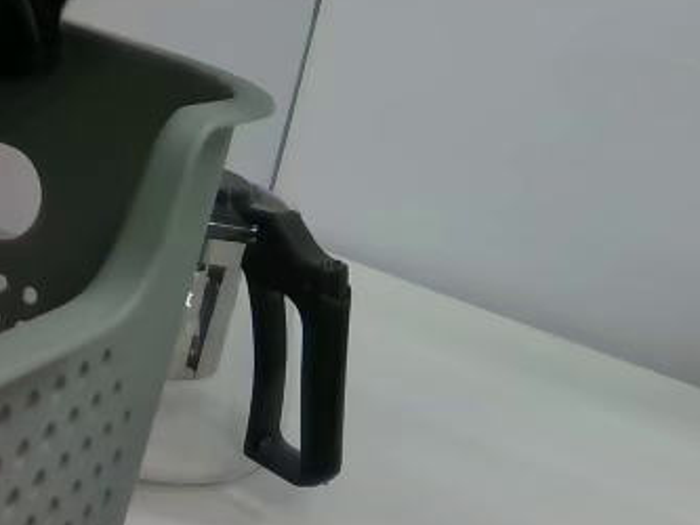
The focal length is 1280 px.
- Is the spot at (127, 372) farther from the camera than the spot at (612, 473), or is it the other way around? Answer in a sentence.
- Comparing how far the spot at (127, 372) and the spot at (612, 473) are from the camera, the farther is the spot at (612, 473).
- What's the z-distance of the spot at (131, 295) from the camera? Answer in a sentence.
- The camera depth at the spot at (131, 295) is 9.7 inches.
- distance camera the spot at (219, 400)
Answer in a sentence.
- In camera coordinates, the spot at (219, 400) has a depth of 24.1 inches.
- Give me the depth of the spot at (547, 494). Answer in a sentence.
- The spot at (547, 494) lies at roughly 24.3 inches from the camera.
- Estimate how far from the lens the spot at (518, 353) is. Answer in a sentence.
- The spot at (518, 353) sits 32.3 inches from the camera.
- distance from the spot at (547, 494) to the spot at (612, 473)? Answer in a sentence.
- The estimated distance from the spot at (612, 473) to the spot at (547, 494) is 2.6 inches.
